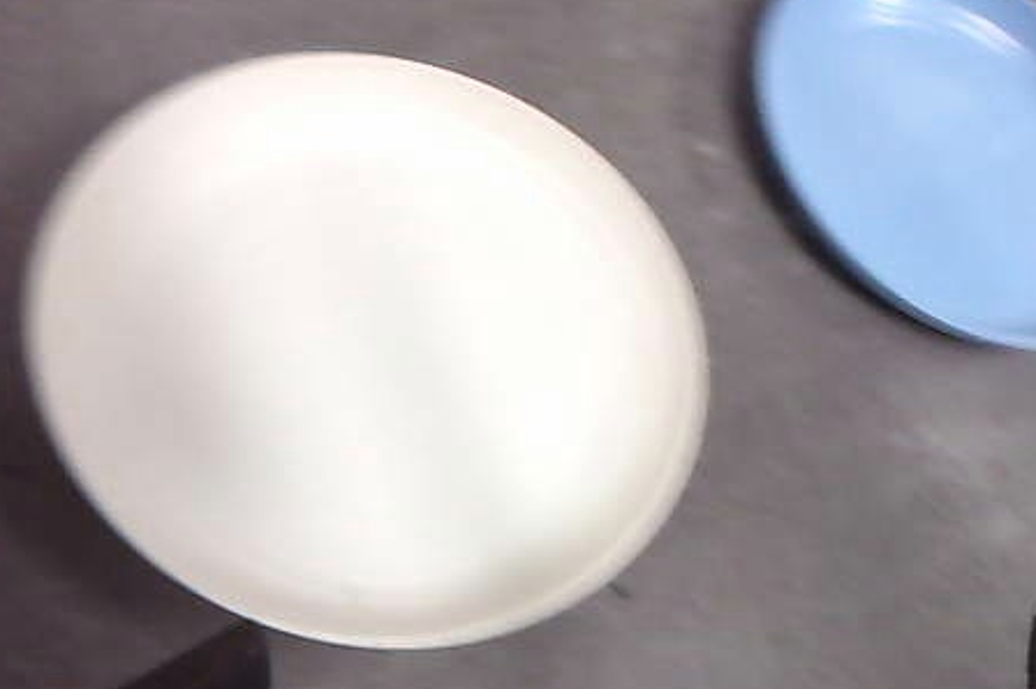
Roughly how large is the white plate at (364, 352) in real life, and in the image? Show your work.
True size ≈ 20.8 cm
Edges: (24, 351), (706, 351)
Size in the image = 706 - 24 = 682 px
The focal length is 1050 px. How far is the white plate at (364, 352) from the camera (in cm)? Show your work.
Distance from the camera = focal length · true size / size in the image = 1050 · 20.8 / 682 = 32.0 cm
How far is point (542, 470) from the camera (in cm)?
34.4
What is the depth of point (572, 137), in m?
0.384
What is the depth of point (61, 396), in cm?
28.9
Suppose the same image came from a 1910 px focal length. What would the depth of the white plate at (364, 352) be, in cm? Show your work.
Distance from the camera = focal length · true size / size in the image = 1910 · 20.8 / 682 = 58.3 cm
